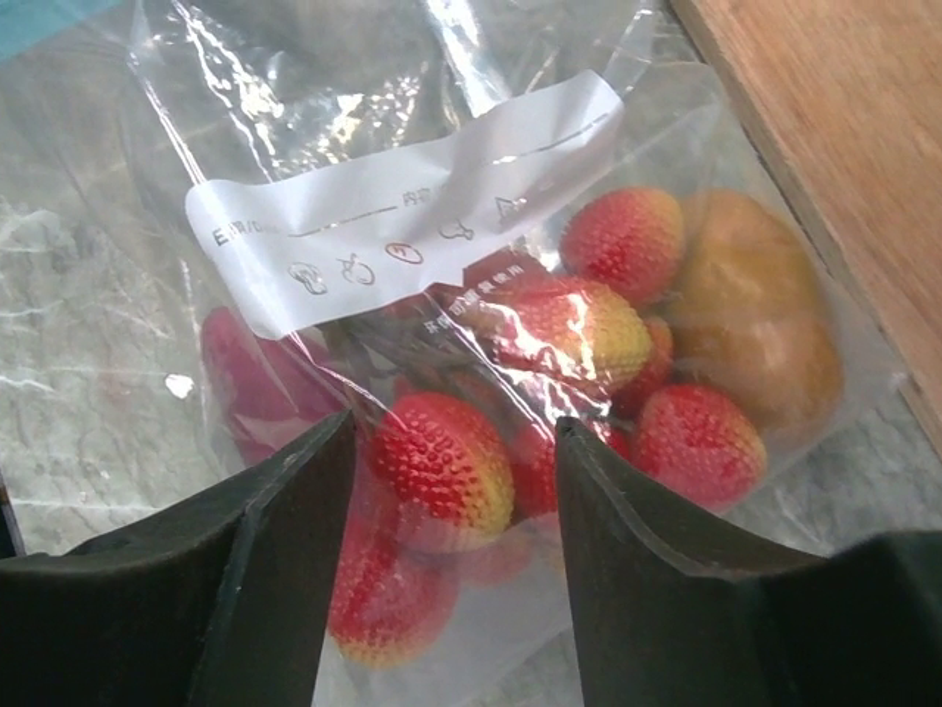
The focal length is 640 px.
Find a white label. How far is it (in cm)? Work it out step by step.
Pixel: (331, 242)
Edges: (217, 267), (610, 153)
Size in the image = √((610 − 217)² + (267 − 153)²) = 409 px
Real size ≈ 10.4 cm
Depth = focal length × real size / size in the image = 640 × 10.4 / 409 = 16.3 cm
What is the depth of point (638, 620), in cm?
6.8
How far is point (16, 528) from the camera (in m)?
0.23
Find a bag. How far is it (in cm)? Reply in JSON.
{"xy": [443, 183], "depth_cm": 16.0}
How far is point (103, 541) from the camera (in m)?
0.08
